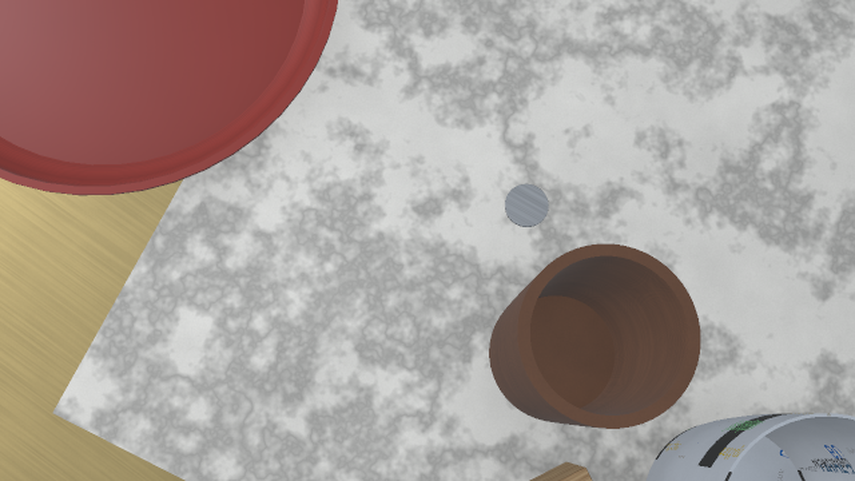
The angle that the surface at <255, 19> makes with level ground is 0°.
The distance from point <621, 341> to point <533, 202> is 84 millimetres.
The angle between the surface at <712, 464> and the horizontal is 90°.
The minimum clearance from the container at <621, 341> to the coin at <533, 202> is 32 millimetres.
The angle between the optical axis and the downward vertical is 11°.
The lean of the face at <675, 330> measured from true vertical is 0°.
